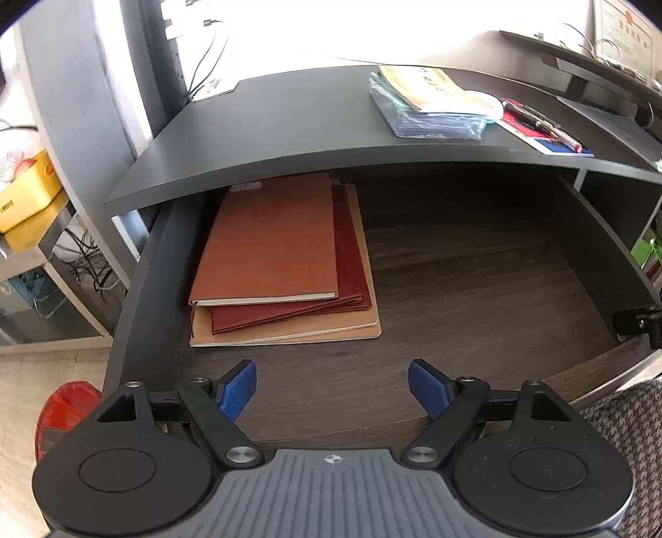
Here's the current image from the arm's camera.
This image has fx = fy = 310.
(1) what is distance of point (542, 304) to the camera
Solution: 29.2 centimetres
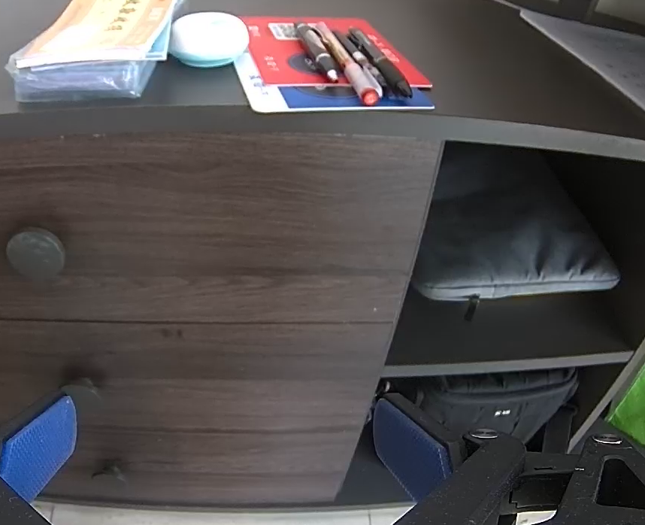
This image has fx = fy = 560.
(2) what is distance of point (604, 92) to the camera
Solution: 44.8 centimetres
